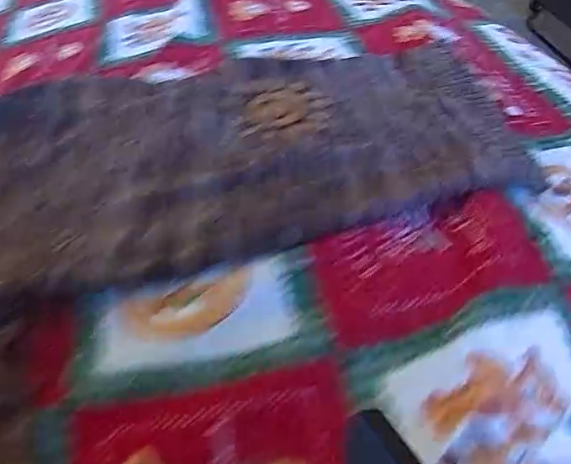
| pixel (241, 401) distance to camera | 0.169 m |
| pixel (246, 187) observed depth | 0.241 m |
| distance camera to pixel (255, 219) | 0.226 m |
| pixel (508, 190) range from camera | 0.226 m |
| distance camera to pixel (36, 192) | 0.237 m |
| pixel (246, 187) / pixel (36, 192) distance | 0.106 m |
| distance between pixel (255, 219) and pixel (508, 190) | 0.120 m |
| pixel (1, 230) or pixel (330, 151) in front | Pixel (1, 230) |
